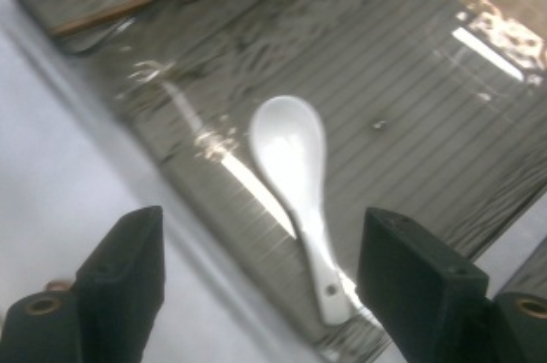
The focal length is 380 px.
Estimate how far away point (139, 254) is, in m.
0.077
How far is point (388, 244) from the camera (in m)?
0.085
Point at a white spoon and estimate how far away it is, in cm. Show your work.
Position in the image: (286, 128)
Opposite edges: (274, 100), (347, 318)
Apparent span = sqrt((347 - 274)^2 + (318 - 100)^2) = 230 px
Actual span ≈ 13.4 cm
Distance from the camera = focal length * actual span / apparent span = 380 * 13.4 / 230 = 22.1 cm
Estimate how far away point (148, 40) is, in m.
0.271
